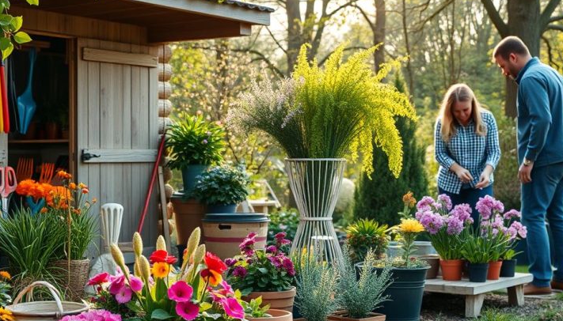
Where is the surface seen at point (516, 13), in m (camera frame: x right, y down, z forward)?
(3.19, -1.99, 11.20)

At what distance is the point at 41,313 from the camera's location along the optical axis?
3945mm

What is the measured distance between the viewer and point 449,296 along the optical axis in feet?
22.2

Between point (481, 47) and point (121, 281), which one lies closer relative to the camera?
point (121, 281)

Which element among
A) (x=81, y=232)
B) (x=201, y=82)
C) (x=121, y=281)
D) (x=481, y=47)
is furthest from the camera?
(x=481, y=47)

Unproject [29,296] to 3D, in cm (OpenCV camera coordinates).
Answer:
(-135, 73, 439)

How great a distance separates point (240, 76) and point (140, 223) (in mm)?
10232

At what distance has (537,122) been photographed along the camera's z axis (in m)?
6.24

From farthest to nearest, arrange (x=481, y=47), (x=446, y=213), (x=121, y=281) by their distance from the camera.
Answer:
1. (x=481, y=47)
2. (x=446, y=213)
3. (x=121, y=281)

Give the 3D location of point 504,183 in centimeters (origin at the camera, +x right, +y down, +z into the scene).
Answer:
(297, 31, 1099)

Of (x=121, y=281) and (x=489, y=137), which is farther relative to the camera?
(x=489, y=137)

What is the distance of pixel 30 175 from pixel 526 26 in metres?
6.95

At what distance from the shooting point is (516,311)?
6138mm

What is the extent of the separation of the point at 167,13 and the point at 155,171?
4.90 feet

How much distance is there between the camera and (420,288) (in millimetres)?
5557

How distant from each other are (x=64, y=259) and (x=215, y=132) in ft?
8.96

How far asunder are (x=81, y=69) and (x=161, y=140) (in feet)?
3.65

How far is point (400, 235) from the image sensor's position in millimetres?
5907

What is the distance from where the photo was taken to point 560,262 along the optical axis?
6.75m

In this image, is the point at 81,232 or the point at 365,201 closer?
the point at 81,232

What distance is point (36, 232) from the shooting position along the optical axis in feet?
16.5

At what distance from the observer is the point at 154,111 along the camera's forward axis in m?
7.50

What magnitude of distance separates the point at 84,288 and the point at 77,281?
79 millimetres
